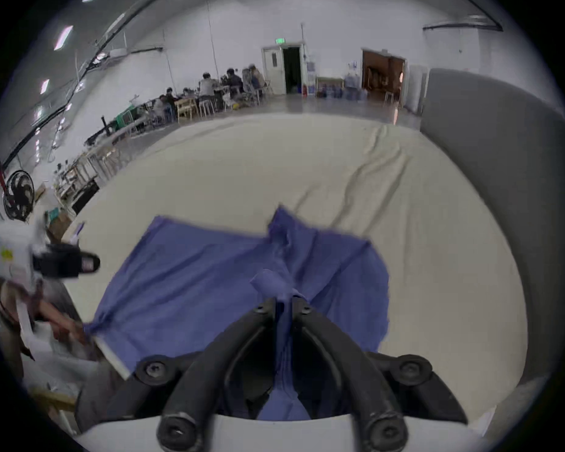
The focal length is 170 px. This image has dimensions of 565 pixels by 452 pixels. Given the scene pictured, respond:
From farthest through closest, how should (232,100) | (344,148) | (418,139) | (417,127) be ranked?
(232,100)
(417,127)
(418,139)
(344,148)

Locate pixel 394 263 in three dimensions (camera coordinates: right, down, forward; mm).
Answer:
(203, 68, 268)

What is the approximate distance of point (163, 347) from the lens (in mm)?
153

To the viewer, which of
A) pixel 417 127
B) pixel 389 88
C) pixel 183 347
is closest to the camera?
pixel 183 347

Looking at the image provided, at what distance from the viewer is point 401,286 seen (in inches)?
9.33

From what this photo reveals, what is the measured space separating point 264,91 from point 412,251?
6.764 meters

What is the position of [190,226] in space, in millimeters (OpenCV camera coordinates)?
(-215, 1, 372)

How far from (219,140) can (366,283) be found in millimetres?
864

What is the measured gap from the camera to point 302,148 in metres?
0.602

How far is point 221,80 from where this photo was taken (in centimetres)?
332.5

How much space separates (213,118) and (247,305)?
4611 mm

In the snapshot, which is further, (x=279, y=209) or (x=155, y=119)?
(x=155, y=119)

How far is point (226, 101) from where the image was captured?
3701 mm

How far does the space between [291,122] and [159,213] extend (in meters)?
0.818

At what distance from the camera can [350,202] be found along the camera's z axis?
38.3 centimetres

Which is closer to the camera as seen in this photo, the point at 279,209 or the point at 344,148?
the point at 279,209

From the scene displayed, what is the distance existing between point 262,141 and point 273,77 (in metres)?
6.672

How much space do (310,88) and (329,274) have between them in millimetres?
6754

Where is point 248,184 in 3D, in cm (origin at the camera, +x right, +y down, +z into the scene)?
(-9.4, -11.4, 46.2)

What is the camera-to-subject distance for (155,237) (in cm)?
35.6

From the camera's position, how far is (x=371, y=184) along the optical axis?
0.428 metres

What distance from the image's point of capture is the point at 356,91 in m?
4.089

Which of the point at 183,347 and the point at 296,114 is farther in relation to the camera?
the point at 296,114
